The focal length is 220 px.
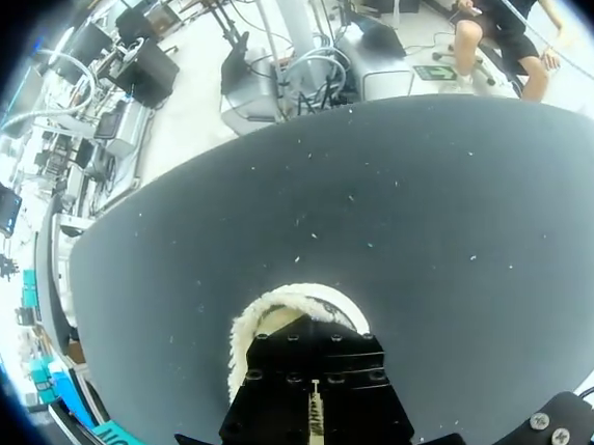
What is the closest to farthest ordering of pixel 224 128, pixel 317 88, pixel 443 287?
pixel 443 287, pixel 317 88, pixel 224 128

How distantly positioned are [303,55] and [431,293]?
85.1 cm

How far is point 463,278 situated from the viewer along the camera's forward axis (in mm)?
110

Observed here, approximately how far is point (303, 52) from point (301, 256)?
2.897 feet

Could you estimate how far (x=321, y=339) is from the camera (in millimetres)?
78

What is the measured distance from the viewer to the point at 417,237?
12.4cm

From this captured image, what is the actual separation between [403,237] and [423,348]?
0.077m

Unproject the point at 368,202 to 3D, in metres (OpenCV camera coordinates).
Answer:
(0.046, -0.013, 0.137)

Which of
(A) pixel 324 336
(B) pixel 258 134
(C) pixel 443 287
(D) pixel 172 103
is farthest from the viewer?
(D) pixel 172 103

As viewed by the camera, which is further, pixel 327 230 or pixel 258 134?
pixel 258 134

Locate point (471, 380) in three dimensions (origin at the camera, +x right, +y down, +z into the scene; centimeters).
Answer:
(12.8, 11.5, 9.0)

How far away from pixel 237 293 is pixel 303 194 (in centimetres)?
8.5

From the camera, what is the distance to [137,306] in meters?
0.180

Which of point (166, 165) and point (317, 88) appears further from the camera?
point (166, 165)

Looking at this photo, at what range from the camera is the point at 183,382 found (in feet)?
0.493

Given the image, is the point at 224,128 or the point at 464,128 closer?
the point at 464,128

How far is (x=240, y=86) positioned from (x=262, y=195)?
830 mm

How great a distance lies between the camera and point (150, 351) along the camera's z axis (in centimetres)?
16.7

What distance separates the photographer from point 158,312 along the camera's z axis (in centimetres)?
16.9

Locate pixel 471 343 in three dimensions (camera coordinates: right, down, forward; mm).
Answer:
(120, 83, 98)

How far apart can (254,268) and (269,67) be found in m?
0.939

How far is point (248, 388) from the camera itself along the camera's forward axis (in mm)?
59

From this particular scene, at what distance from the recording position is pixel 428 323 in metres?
0.112
